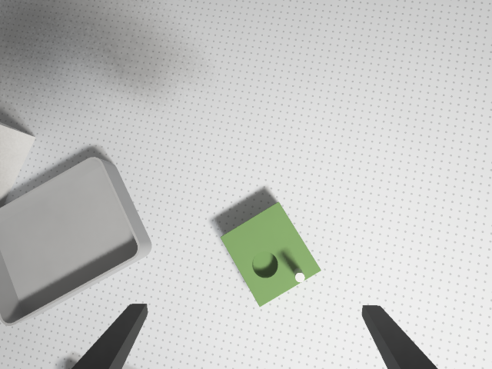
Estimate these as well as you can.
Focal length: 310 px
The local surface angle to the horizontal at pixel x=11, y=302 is 90 degrees.
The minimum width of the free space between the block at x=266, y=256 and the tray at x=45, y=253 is 95 mm.
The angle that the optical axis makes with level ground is 80 degrees.
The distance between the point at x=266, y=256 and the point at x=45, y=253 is 290 mm.
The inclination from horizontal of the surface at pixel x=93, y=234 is 0 degrees.
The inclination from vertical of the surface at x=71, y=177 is 1 degree.
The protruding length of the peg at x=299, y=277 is 32 mm.
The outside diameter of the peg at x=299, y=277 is 9 mm.
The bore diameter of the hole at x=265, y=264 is 29 mm.
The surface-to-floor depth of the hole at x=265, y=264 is 14 mm.
